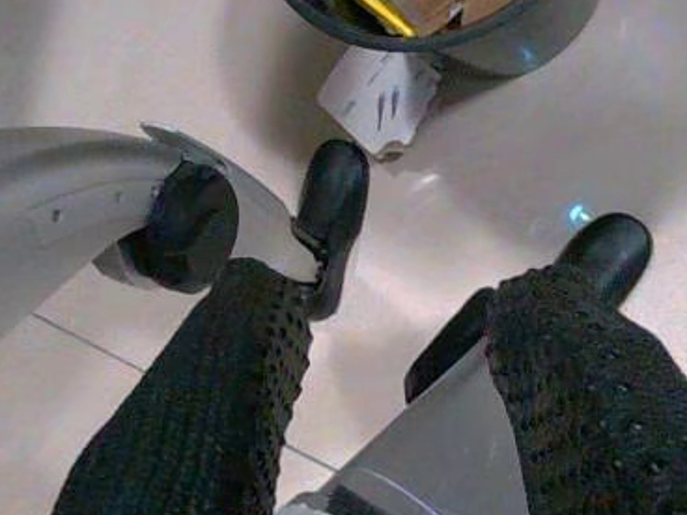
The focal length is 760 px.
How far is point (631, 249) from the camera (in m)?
0.632
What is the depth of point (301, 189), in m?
0.745
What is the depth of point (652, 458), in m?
0.063
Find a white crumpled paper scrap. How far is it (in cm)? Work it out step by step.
Location: (378, 96)
Edge pixels: (332, 67), (422, 121)
Size in the image = sqrt((422 - 332)**2 + (121 - 67)**2) = 105 px
Real size ~ 9.7 cm
Depth = focal length * real size / size in the image = 760 * 9.7 / 105 = 70.2 cm
